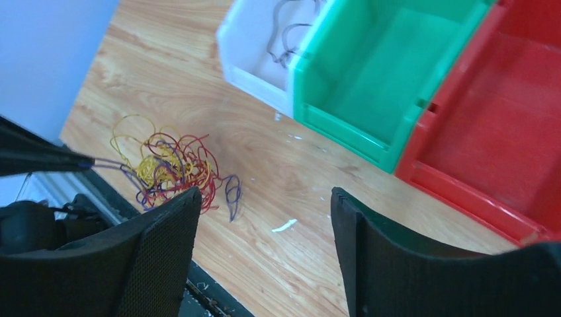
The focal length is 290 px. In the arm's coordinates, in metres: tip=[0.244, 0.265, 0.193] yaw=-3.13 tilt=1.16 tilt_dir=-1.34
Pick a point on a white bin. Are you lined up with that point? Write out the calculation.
White bin: pixel (244, 22)
Spot straight below the gripper: (347, 211)
Error right in the picture ≈ -0.094 m
Error up in the picture ≈ 0.222 m
Picture right, in the arm's axes = (cos(yaw), sin(yaw)) = (cos(-3.13), sin(-3.13)) = (-1.000, -0.012)
Picture up, in the arm's axes = (-sin(yaw), cos(yaw)) = (0.012, -1.000)
Move = error right × picture right + error up × picture up = -0.094 × (-1.000, -0.012) + 0.222 × (0.012, -1.000) = (0.097, -0.221) m
Goal = tip + move = (0.244, 0.265) + (0.097, -0.221) = (0.341, 0.044) m
Length of the move = √(0.097² + (-0.221)²) = 0.241 m
Lined up (within 0.02 m)? 0.241 ≥ 0.02, so no
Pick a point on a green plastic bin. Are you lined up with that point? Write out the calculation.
Green plastic bin: pixel (382, 49)
Spot straight below the gripper: (347, 211)
Error right in the picture ≈ 0.052 m
Error up in the picture ≈ 0.175 m
Picture right, in the arm's axes = (cos(yaw), sin(yaw)) = (cos(-3.13), sin(-3.13)) = (-1.000, -0.012)
Picture up, in the arm's axes = (-sin(yaw), cos(yaw)) = (0.012, -1.000)
Move = error right × picture right + error up × picture up = 0.052 × (-1.000, -0.012) + 0.175 × (0.012, -1.000) = (-0.050, -0.176) m
Goal = tip + move = (0.244, 0.265) + (-0.050, -0.176) = (0.194, 0.089) m
Length of the move = √((-0.050)² + (-0.176)²) = 0.183 m
Lined up (within 0.02 m)? 0.183 ≥ 0.02, so no
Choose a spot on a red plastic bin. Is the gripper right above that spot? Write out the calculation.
Red plastic bin: pixel (481, 155)
Spot straight below the gripper: (347, 211)
Error right in the picture ≈ 0.127 m
Error up in the picture ≈ 0.047 m
Picture right, in the arm's axes = (cos(yaw), sin(yaw)) = (cos(-3.13), sin(-3.13)) = (-1.000, -0.012)
Picture up, in the arm's axes = (-sin(yaw), cos(yaw)) = (0.012, -1.000)
Move = error right × picture right + error up × picture up = 0.127 × (-1.000, -0.012) + 0.047 × (0.012, -1.000) = (-0.126, -0.049) m
Goal = tip + move = (0.244, 0.265) + (-0.126, -0.049) = (0.118, 0.216) m
Length of the move = √((-0.126)² + (-0.049)²) = 0.135 m
Lined up (within 0.02 m)? 0.135 ≥ 0.02, so no
